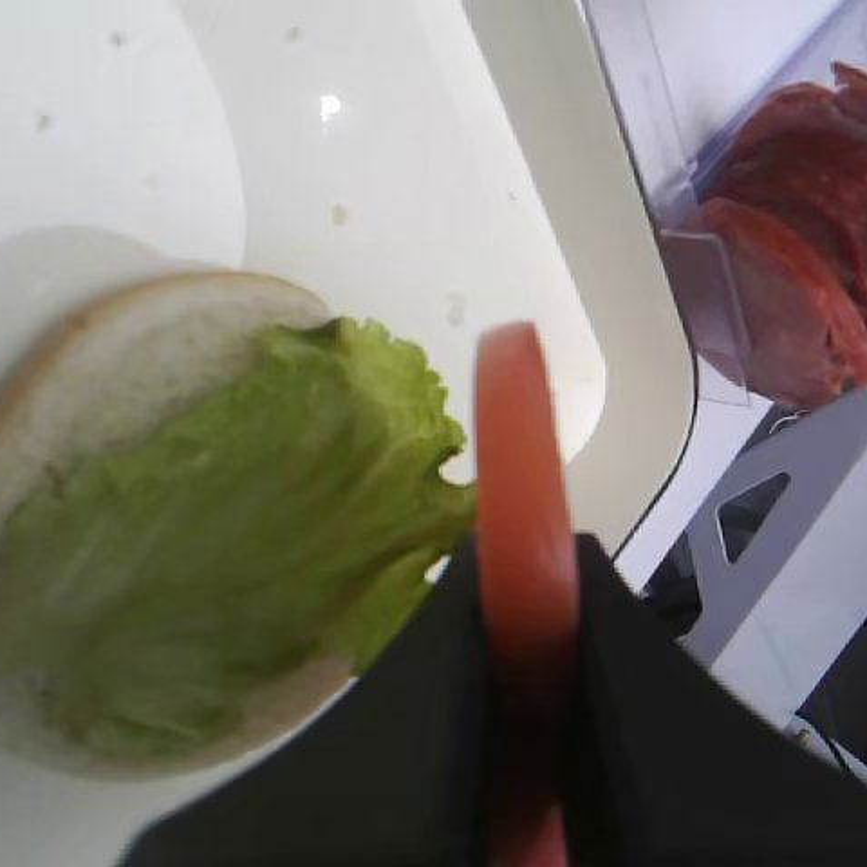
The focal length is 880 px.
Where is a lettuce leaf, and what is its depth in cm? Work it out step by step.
Location: (230, 550)
Endpoints: (153, 438), (308, 658)
Apparent size = sqrt((308 - 153)**2 + (658 - 438)**2) = 269 px
Physical size ~ 4.5 cm
Depth = focal length * physical size / apparent size = 880 * 4.5 / 269 = 14.7 cm
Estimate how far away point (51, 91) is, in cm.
13.3
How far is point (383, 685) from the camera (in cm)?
7.9
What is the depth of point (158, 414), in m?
0.14
